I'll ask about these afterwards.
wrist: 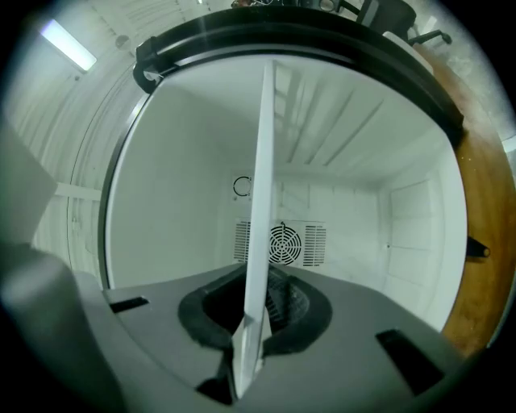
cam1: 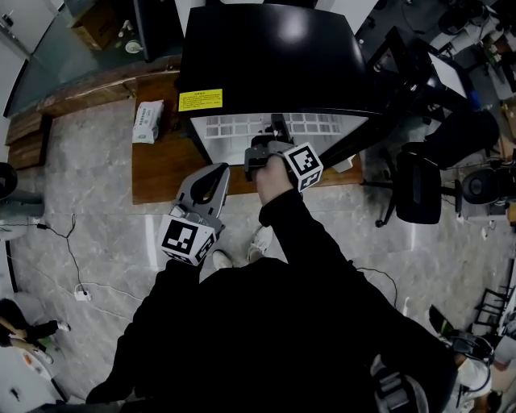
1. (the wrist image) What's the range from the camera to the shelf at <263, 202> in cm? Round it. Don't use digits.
eight centimetres
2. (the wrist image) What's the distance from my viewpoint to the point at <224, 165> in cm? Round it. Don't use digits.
twenty-five centimetres
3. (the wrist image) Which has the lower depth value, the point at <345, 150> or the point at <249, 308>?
the point at <249, 308>
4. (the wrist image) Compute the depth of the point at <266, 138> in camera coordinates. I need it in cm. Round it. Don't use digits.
eight centimetres
